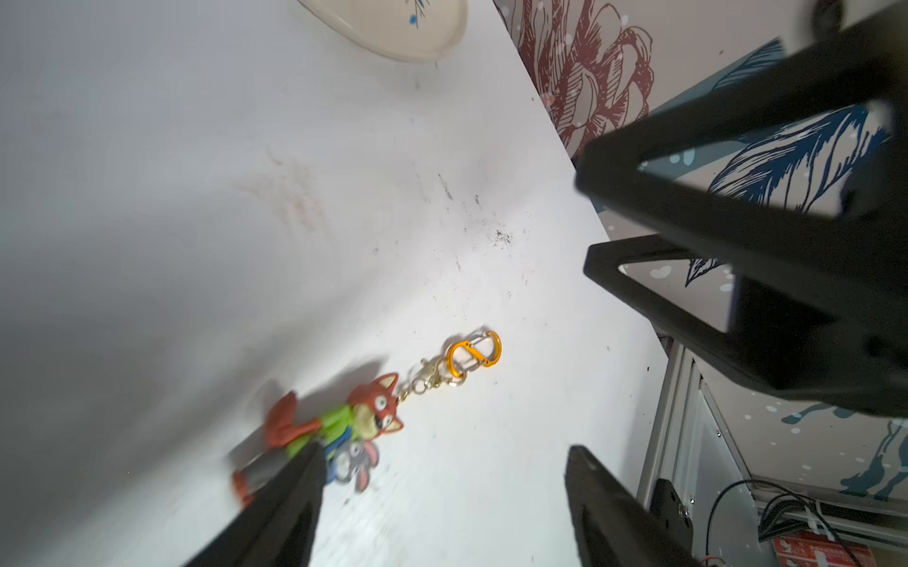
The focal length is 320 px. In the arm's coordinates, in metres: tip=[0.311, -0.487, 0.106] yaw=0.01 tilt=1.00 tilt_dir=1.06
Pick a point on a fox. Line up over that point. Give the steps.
Fox: at (364, 416)
Where the gripper would land: (349, 436)
Error right in the picture ~ 0.005 m
Error up in the picture ~ 0.008 m
Picture right, in the arm's axes = (cos(yaw), sin(yaw)) = (cos(0.01), sin(0.01)) = (1.000, 0.010)
Picture up, in the arm's axes = (-sin(yaw), cos(yaw)) = (-0.010, 1.000)
Move = error right * picture right + error up * picture up = 0.005 * (1.000, 0.010) + 0.008 * (-0.010, 1.000) = (0.005, 0.008) m
New position = tip + move = (0.311, -0.487) + (0.005, 0.008) = (0.316, -0.479) m
Length of the move = sqrt(0.005**2 + 0.008**2) = 0.009 m
Lined up to begin with (within 0.02 m)? 0.009 < 0.02, so yes
